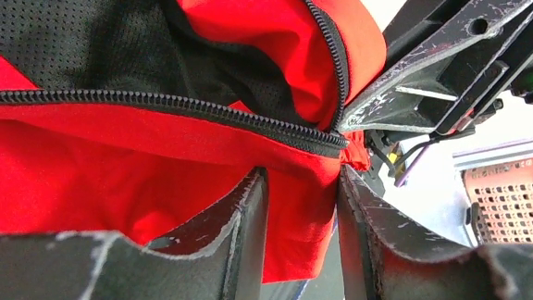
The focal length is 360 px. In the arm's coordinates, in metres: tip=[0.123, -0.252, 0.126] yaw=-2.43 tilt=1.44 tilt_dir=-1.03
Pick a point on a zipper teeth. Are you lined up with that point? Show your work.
Zipper teeth: pixel (218, 112)
Spot straight below the gripper: (303, 173)
Error right in the picture ≈ -0.048 m
Error up in the picture ≈ 0.006 m
Picture right, in the arm's axes = (cos(yaw), sin(yaw)) = (cos(-2.43), sin(-2.43)) = (-0.757, -0.653)
Picture up, in the arm's axes = (-sin(yaw), cos(yaw)) = (0.653, -0.757)
Move = error right · picture right + error up · picture up = -0.048 · (-0.757, -0.653) + 0.006 · (0.653, -0.757) = (0.040, 0.027) m
Target = tip + move = (0.123, -0.252) + (0.040, 0.027) = (0.163, -0.225) m
Distance to move = √(0.040² + 0.027²) = 0.048 m
Lined up (within 0.02 m)? 0.048 ≥ 0.02, so no
